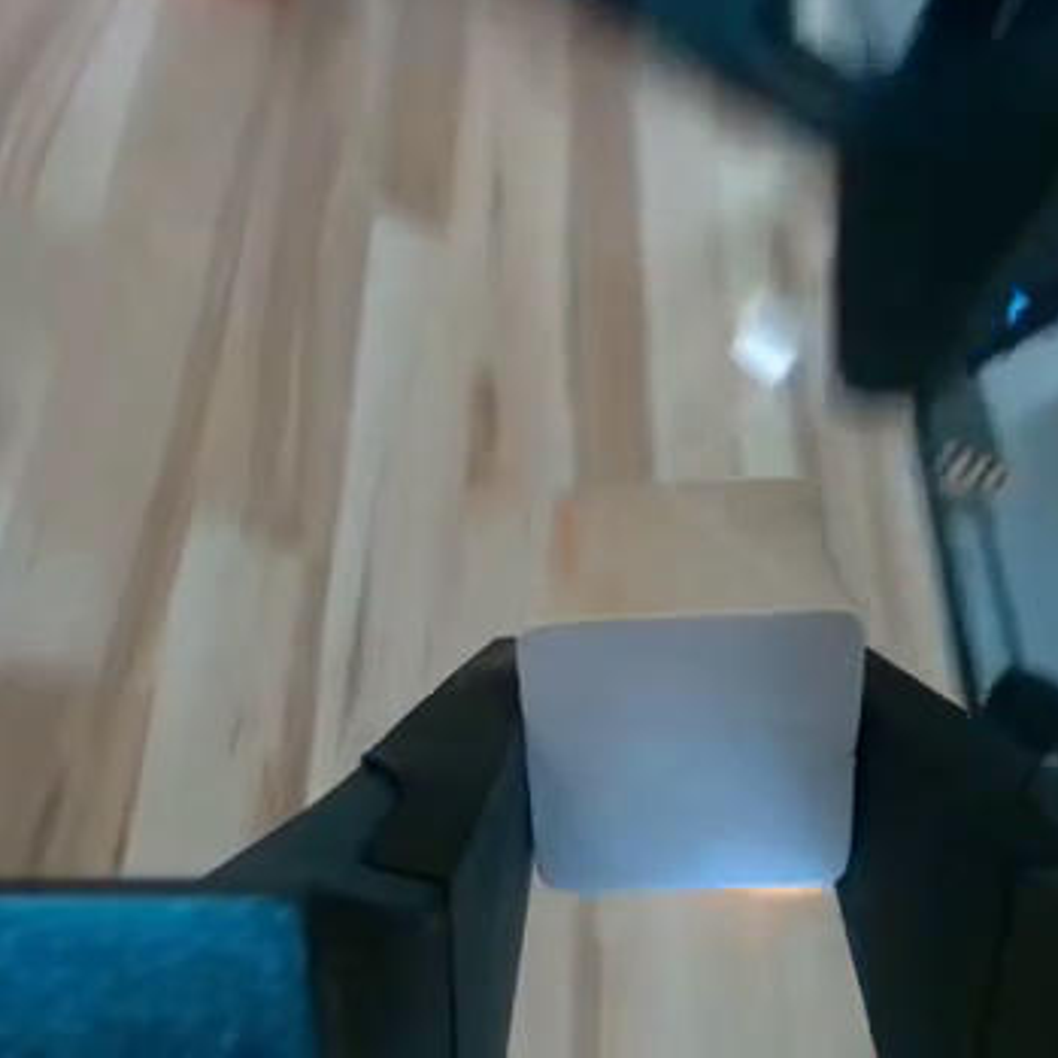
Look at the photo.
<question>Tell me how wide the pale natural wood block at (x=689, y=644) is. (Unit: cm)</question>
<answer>2.9 cm</answer>
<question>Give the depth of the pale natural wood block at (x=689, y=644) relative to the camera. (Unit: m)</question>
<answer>I'd estimate 0.084 m.</answer>
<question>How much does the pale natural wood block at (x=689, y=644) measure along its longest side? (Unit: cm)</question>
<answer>I'd put the pale natural wood block at (x=689, y=644) at 4.3 cm.</answer>
